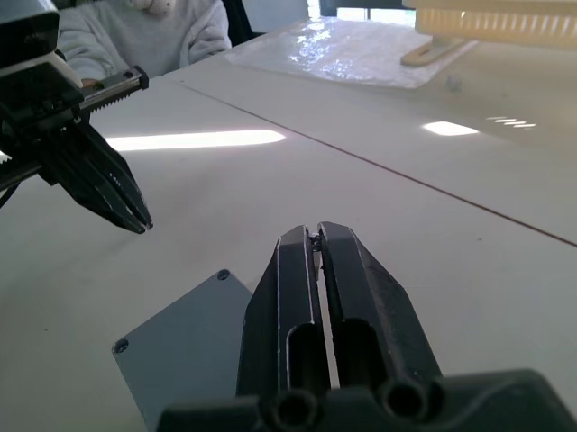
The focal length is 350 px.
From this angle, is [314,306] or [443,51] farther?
[443,51]

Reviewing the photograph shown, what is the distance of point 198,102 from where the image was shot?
21.10 inches

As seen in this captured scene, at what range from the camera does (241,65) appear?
63.4cm

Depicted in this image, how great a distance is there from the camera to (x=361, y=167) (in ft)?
1.071

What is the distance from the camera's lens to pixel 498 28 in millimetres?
401

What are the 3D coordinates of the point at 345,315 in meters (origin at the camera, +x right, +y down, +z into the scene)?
(0.010, 0.018, 0.064)

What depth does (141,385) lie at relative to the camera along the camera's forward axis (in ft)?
0.485

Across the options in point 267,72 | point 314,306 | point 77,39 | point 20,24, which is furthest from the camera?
point 77,39

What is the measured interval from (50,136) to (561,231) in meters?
0.323

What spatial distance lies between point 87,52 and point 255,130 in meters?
0.649

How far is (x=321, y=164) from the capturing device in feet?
1.124

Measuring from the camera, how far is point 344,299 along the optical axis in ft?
0.216

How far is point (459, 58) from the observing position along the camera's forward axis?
0.476 m

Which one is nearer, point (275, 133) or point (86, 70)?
point (275, 133)

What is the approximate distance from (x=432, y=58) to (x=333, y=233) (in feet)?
1.594

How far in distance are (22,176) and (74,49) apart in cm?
80.2

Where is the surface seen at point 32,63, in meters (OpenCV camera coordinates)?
(-0.127, -0.075, 0.174)

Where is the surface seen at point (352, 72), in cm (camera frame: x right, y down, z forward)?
(9.1, -20.2, 50.1)

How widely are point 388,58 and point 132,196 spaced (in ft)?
1.506

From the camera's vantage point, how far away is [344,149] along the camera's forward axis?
35.1 cm

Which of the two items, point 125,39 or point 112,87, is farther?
point 125,39

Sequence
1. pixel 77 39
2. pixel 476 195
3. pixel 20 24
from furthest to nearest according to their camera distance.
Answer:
pixel 77 39
pixel 476 195
pixel 20 24
